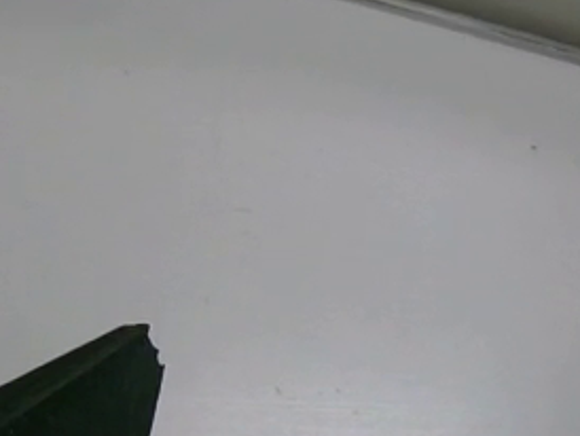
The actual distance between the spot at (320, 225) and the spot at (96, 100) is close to 19.3cm.
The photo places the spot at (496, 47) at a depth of 87.3cm.
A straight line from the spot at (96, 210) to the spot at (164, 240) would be 5.0cm long.
